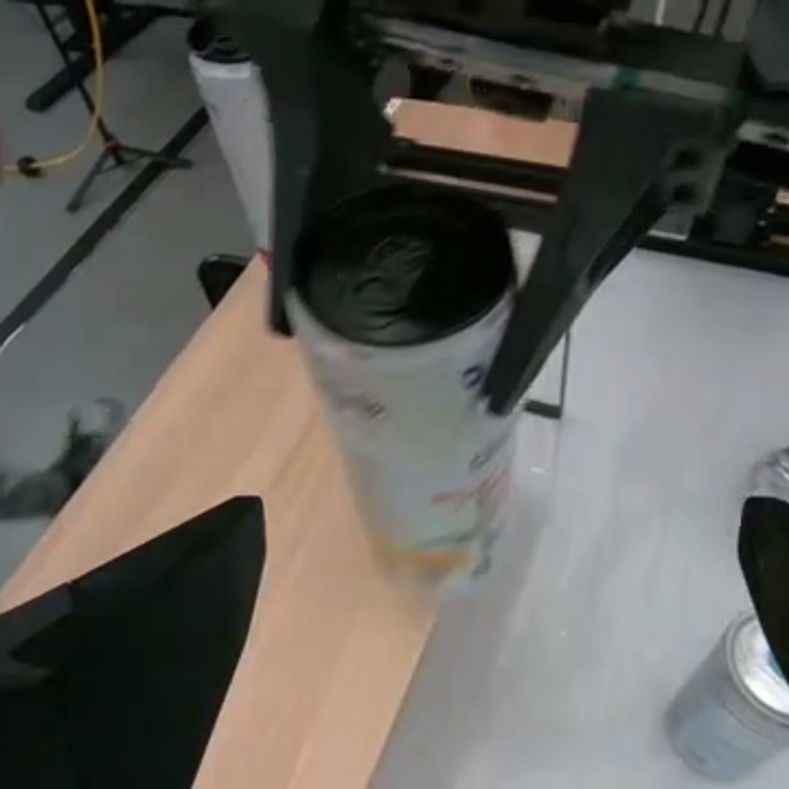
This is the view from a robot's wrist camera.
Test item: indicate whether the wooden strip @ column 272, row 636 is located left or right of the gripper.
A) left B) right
A)
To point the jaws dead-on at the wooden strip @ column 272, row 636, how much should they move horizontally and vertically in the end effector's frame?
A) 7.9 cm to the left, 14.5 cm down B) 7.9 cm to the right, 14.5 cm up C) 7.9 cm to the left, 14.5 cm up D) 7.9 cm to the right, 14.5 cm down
A)
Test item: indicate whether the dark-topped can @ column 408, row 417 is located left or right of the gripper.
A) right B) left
B)
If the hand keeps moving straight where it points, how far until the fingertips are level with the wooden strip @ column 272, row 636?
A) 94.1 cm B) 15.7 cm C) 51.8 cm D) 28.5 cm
B)
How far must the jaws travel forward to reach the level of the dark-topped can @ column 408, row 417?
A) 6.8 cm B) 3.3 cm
A)
